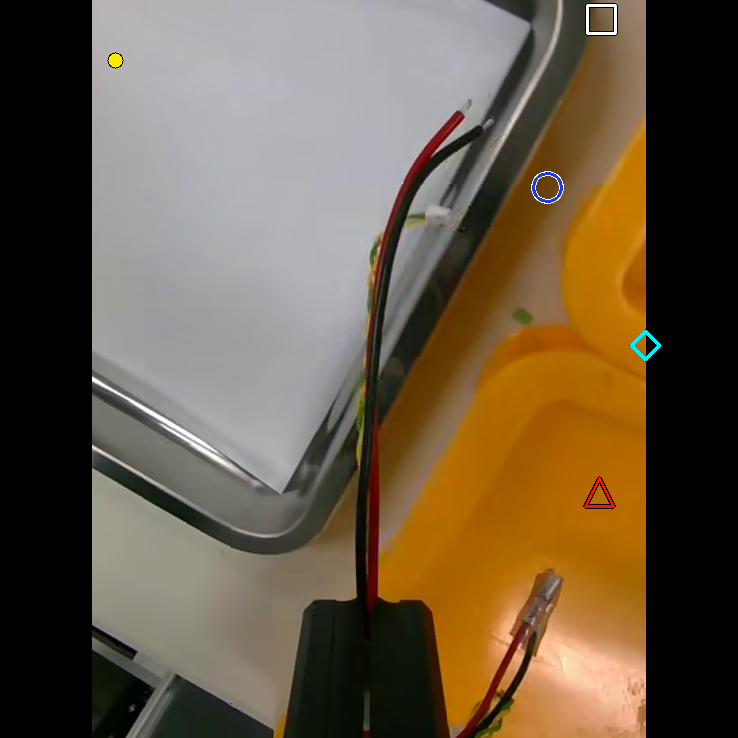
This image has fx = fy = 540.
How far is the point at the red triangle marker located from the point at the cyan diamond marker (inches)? 4.1 inches
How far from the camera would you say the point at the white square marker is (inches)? 6.9 inches
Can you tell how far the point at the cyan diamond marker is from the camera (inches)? 5.6 inches
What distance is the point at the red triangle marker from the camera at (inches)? 8.9 inches
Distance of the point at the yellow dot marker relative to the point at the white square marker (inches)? 7.2 inches
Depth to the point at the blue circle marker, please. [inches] 7.7 inches
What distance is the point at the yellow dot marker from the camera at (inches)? 8.3 inches
